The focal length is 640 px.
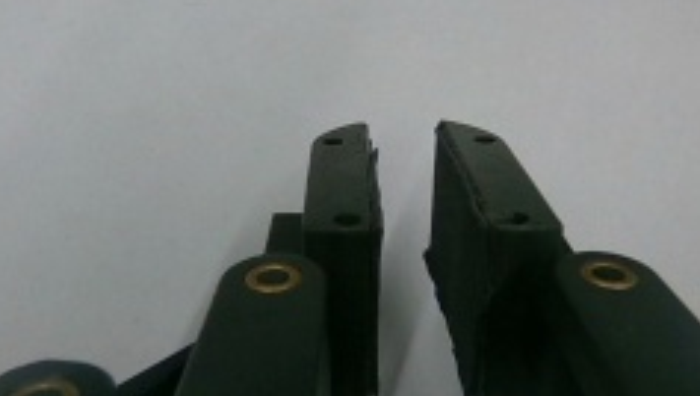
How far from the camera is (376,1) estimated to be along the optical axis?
15.4 cm

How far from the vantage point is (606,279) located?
7.4cm

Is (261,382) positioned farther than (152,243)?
No

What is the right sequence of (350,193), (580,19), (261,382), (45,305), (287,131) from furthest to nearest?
1. (580,19)
2. (287,131)
3. (45,305)
4. (350,193)
5. (261,382)

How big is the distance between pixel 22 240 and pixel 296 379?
83mm

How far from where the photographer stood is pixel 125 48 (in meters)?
0.142

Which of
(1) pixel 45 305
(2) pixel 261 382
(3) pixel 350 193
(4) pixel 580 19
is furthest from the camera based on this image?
(4) pixel 580 19

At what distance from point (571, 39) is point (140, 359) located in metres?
0.119

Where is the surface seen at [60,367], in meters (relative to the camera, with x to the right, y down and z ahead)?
(-0.029, 0.017, 0.064)

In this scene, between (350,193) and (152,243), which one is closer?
(350,193)

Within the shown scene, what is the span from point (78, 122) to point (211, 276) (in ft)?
0.145

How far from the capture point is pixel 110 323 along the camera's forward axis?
0.377ft

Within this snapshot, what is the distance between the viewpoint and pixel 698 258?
0.130 meters

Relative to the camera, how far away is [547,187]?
0.135m

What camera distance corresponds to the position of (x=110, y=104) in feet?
0.444

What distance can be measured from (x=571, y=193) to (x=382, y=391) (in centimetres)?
5.8

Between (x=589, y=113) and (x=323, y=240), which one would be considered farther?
(x=589, y=113)

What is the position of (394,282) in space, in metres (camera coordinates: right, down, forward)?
(0.008, 0.016, 0.122)

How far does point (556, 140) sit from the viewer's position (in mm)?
140

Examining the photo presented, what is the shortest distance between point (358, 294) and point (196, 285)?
49 millimetres

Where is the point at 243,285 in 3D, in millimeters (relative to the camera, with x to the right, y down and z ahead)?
(-12, 10, 73)

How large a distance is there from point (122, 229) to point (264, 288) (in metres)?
0.060

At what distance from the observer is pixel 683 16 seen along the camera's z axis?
0.527 feet
